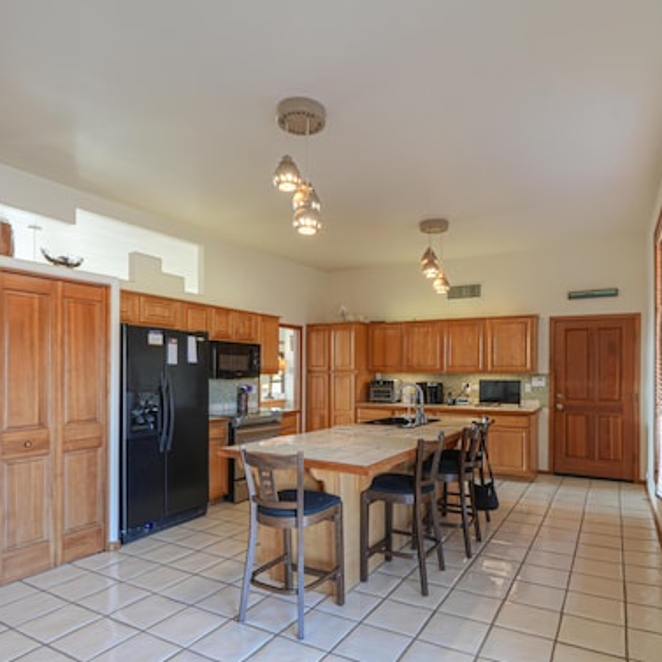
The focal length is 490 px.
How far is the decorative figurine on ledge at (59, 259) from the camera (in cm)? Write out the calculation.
Edges: (40, 252), (84, 262)
Actual span: about 34.2 cm
Apparent span = sqrt((84 - 40)^2 + (262 - 252)^2) = 45 px
Distance from the camera = focal length * actual span / apparent span = 490 * 34.2 / 45 = 372.4 cm
